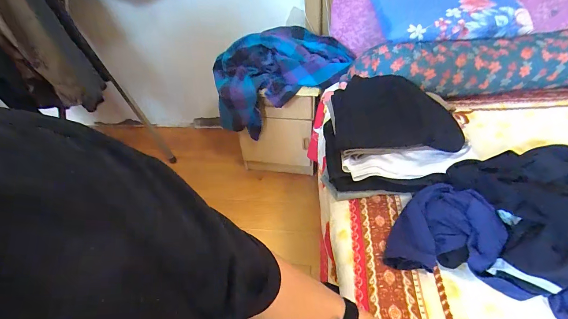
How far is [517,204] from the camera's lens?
53.6 cm

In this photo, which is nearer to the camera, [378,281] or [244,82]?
[378,281]

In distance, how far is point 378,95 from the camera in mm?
860

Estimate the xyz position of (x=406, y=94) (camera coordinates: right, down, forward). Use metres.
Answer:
(0.365, -0.193, 0.838)

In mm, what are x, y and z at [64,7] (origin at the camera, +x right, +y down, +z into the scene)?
(-856, -593, 1097)

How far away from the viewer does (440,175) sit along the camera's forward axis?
1.993 ft

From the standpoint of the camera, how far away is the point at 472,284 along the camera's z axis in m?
0.529

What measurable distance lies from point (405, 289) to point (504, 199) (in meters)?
0.257

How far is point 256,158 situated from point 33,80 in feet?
3.094

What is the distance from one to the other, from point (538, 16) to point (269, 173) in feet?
4.068

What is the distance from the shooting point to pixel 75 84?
44.94 inches

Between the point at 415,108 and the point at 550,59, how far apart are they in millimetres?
439

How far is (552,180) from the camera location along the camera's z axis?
535 millimetres

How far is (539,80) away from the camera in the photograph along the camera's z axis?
886 millimetres

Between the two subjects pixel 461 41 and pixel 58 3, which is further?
pixel 58 3

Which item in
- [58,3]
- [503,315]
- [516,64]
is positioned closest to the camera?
[503,315]

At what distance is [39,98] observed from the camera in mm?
1118

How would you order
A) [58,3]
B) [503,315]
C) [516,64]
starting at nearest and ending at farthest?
[503,315], [516,64], [58,3]

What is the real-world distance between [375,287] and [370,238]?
10.4 centimetres

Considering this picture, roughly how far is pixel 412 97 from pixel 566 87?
1.856 ft

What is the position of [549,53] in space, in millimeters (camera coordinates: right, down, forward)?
(805, -320, 854)

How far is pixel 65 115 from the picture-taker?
1.157 metres

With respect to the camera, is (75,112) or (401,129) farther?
(75,112)
